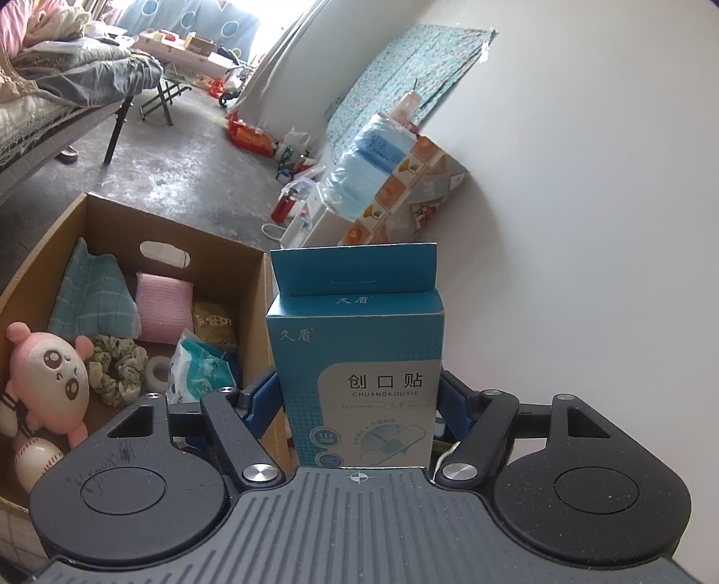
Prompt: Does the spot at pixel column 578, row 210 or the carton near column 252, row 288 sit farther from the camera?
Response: The spot at pixel column 578, row 210 lies farther out.

